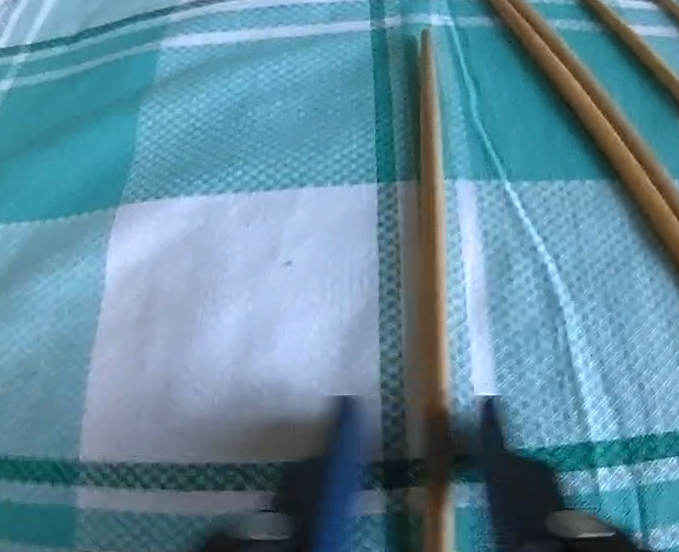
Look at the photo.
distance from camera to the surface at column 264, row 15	19.7 cm
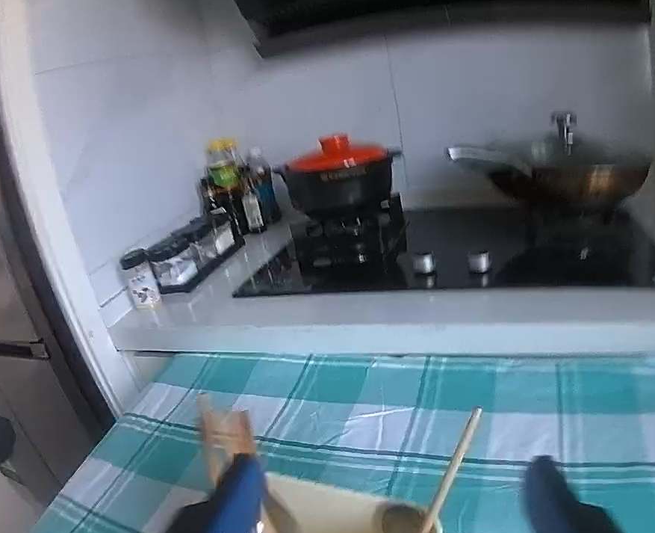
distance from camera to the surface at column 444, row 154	105.2 cm
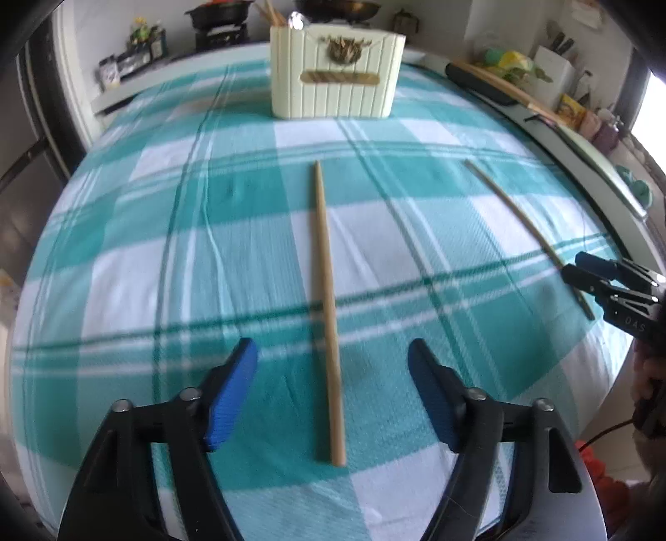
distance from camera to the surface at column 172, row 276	14.7 cm
